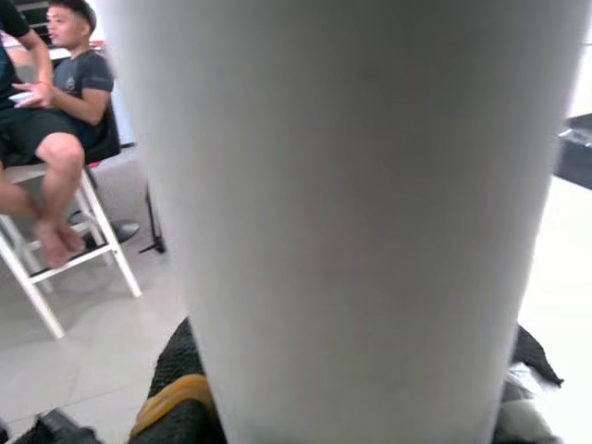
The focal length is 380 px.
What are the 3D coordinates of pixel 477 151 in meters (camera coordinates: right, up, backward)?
(0.022, 0.008, -0.043)

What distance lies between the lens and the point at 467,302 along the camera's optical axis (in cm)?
5.2

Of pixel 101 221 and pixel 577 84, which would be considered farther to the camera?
pixel 101 221

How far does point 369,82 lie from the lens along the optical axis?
3.9 centimetres

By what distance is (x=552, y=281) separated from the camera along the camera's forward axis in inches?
11.20

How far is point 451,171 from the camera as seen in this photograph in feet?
0.146

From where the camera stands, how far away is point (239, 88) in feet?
0.142

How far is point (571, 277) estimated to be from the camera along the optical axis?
0.928ft

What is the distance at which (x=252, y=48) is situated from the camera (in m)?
0.041

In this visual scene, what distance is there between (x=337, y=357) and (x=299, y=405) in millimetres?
11

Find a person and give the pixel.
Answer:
[46, 111]

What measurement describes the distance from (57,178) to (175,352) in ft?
3.994

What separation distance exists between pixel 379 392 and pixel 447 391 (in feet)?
0.036

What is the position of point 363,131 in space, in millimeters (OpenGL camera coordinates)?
(8, 10, -42)

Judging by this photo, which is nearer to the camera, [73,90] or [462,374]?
[462,374]

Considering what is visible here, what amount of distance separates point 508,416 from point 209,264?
5.9 cm

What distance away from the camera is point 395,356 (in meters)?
0.052

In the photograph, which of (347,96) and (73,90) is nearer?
(347,96)
